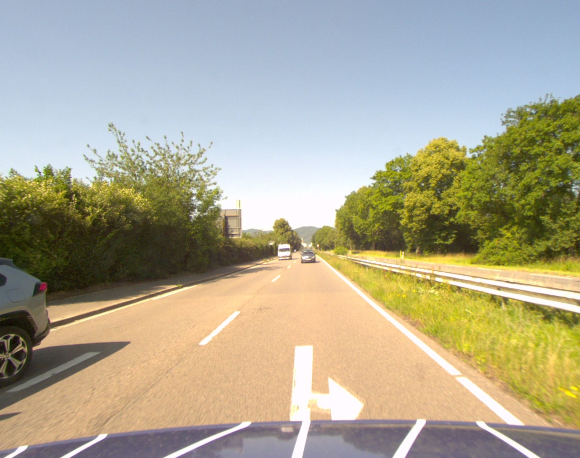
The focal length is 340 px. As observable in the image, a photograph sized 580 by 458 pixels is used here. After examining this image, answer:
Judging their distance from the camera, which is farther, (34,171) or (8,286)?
(34,171)

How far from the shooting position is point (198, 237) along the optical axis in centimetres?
2445

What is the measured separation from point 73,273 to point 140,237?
4.18 m

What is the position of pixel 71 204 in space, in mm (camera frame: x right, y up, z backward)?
(-8807, 922, -14313)

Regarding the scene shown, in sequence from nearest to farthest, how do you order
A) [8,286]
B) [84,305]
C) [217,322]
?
[8,286]
[217,322]
[84,305]

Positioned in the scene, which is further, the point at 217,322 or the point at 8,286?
the point at 217,322

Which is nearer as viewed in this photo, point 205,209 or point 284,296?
point 284,296

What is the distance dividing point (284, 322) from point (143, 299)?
727 cm

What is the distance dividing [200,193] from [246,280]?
24.1 ft

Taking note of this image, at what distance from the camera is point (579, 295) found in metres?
15.2

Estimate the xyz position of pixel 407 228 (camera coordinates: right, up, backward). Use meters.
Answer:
(16.26, 0.02, -46.19)

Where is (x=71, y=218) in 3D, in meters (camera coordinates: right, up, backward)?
(-7.52, 0.30, -12.19)

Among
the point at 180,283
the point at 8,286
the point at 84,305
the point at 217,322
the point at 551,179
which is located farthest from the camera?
the point at 551,179

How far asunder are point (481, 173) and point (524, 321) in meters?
30.1

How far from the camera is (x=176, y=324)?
821 centimetres

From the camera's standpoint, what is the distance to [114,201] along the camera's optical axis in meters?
14.8

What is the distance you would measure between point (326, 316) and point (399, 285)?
4109mm

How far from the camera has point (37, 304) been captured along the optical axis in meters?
4.98

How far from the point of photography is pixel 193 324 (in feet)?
26.3

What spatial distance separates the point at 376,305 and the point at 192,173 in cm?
1662

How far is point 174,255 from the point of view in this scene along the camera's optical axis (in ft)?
70.7

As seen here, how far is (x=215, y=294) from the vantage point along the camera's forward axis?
13.8m

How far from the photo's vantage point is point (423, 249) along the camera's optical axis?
157 feet
